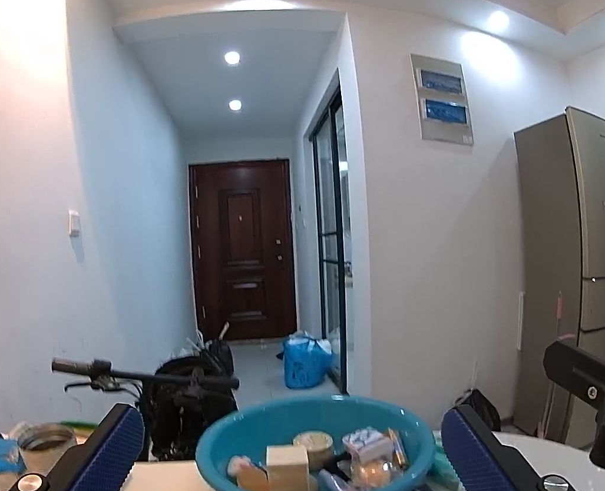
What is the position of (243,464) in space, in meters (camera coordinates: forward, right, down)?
(0.463, -0.088, 0.324)

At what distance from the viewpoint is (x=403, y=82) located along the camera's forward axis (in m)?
1.685

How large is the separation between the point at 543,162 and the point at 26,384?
2.345 m

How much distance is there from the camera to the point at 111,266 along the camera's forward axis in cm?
161.4

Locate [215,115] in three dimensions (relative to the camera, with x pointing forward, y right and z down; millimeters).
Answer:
(3326, -826, -1299)

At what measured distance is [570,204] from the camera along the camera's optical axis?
1.368m

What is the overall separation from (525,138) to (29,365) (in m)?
2.409

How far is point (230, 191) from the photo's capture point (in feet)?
13.668

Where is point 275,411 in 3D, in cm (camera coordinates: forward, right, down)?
(59.6, -4.7, 29.5)

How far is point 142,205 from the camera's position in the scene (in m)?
2.218

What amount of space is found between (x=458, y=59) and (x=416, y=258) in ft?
3.928

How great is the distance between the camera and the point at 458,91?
1721 mm

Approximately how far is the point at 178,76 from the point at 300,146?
156.1cm

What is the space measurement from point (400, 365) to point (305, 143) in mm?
2441

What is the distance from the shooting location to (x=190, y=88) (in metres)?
2.659

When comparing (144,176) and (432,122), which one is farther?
(144,176)

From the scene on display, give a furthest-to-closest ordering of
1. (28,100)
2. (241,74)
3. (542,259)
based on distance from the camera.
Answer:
1. (241,74)
2. (542,259)
3. (28,100)

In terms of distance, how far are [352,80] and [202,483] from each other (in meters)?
1.803

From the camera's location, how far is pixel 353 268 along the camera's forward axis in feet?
6.143

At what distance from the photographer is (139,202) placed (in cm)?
214.1

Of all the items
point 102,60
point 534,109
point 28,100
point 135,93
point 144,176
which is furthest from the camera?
point 144,176

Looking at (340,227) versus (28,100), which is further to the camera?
(340,227)

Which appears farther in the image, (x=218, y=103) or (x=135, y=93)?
(x=218, y=103)
